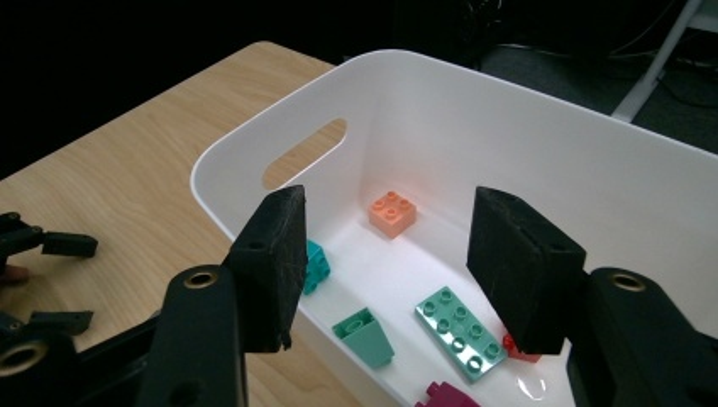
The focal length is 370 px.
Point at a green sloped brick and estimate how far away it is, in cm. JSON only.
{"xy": [364, 334], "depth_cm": 26.1}
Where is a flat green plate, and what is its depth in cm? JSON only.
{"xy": [459, 331], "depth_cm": 26.4}
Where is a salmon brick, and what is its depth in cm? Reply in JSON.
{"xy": [392, 209], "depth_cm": 32.2}
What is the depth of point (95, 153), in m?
0.466
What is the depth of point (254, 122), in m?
0.227
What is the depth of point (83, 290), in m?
0.334
